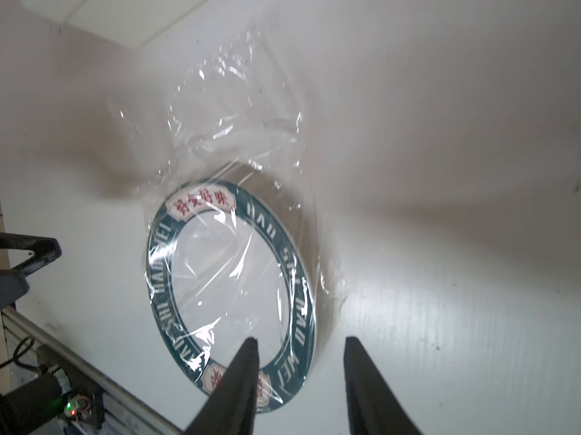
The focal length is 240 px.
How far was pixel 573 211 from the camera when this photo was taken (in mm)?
109

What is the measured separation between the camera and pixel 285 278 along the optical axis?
0.180 metres

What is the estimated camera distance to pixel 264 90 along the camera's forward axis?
6.68 inches

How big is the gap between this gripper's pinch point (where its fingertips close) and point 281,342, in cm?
10.5

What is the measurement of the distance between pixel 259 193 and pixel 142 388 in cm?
28.7

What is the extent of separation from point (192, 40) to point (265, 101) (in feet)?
0.283

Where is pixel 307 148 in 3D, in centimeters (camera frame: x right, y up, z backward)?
(1.2, 4.3, -16.1)

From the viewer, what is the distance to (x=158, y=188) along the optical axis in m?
0.235

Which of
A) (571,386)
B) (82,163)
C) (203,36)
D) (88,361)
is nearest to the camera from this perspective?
(571,386)

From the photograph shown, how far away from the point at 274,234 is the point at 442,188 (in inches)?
4.26

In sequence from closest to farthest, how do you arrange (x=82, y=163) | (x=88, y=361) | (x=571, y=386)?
(x=571, y=386), (x=82, y=163), (x=88, y=361)

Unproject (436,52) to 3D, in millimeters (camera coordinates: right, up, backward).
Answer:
(76, 81, -125)

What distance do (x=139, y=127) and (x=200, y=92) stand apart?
85 mm

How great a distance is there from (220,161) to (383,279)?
0.473ft

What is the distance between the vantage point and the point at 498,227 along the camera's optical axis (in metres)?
0.122

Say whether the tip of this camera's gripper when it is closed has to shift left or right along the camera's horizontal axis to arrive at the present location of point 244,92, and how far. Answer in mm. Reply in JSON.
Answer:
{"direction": "left", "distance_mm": 35}

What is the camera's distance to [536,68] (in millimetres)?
109

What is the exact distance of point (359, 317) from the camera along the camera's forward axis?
162mm

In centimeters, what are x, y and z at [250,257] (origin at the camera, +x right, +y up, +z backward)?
(-3.1, -2.9, -19.4)

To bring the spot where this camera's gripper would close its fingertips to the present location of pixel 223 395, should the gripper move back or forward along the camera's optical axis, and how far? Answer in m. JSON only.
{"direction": "back", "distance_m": 0.027}

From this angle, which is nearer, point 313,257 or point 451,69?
point 451,69

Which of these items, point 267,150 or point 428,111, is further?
point 267,150

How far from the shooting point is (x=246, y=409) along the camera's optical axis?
79mm

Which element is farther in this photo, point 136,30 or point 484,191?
point 136,30

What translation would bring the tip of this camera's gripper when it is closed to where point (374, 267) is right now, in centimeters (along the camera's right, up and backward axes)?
(5.1, 2.0, -5.7)

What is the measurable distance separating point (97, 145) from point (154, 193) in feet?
0.347

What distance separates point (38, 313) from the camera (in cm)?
45.4
